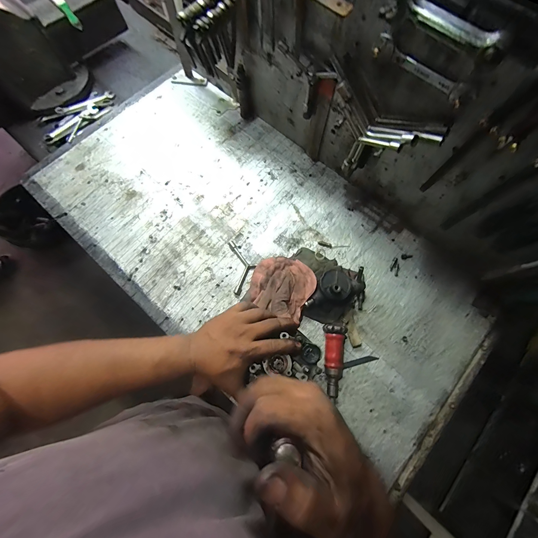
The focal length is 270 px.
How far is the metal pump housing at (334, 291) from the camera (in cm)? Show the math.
Edge pixels: (304, 305), (362, 304)
True size across the view ≈ 12.9 cm
Size in the image = √((362 - 304)² + (305 - 304)²) = 58 px
Depth = focal length × true size / size in the image = 270 × 12.9 / 58 = 60.1 cm
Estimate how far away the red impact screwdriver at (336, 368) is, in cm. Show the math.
Edge pixels: (334, 323), (334, 403)
True size across the view ≈ 16.5 cm
Size in the image = 403 - 323 = 80 px
Depth = focal length × true size / size in the image = 270 × 16.5 / 80 = 55.7 cm
